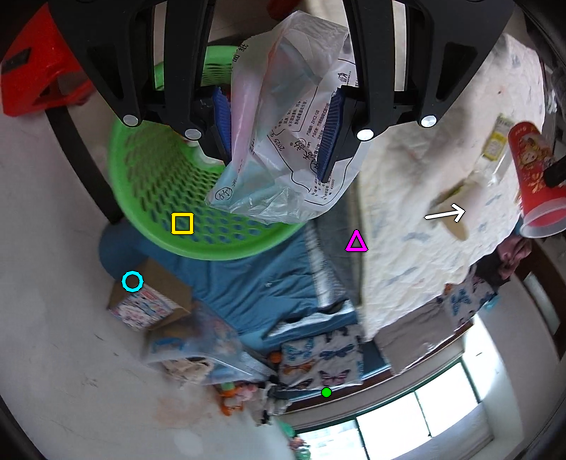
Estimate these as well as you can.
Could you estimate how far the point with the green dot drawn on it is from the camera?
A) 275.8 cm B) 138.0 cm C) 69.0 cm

B) 138.0 cm

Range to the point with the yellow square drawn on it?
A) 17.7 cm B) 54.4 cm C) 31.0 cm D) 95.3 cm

C) 31.0 cm

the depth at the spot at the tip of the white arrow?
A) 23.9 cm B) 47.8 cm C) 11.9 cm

A) 23.9 cm

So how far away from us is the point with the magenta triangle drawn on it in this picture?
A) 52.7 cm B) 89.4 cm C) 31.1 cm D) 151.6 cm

C) 31.1 cm

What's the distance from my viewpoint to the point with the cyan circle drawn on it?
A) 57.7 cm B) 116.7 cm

A) 57.7 cm

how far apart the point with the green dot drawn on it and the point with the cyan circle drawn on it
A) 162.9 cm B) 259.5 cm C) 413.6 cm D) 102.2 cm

A) 162.9 cm

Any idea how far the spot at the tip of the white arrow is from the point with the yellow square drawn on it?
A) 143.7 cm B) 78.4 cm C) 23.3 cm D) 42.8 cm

D) 42.8 cm

